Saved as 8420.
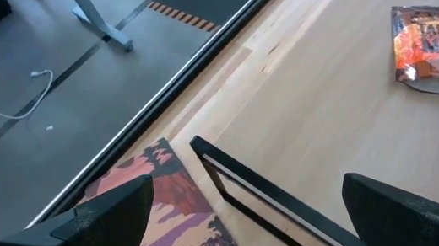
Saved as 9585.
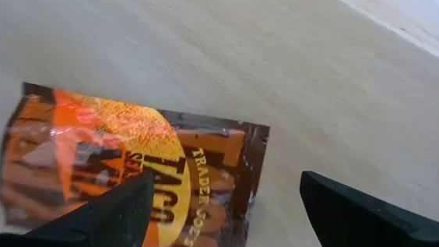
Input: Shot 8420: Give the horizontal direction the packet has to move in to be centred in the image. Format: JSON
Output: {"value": "left"}
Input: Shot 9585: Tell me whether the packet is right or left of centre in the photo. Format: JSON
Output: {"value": "left"}
